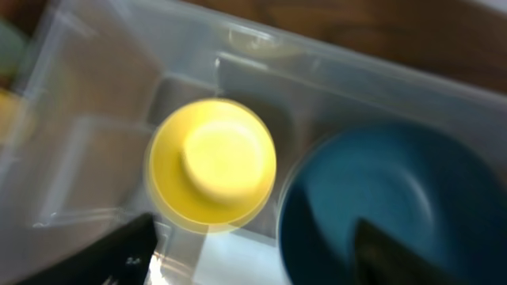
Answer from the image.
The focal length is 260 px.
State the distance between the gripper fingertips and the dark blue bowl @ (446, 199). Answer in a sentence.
The distance from the fingertips to the dark blue bowl @ (446, 199) is 189 mm.

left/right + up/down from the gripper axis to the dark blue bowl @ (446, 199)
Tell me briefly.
Go 155 mm to the right and 55 mm down.

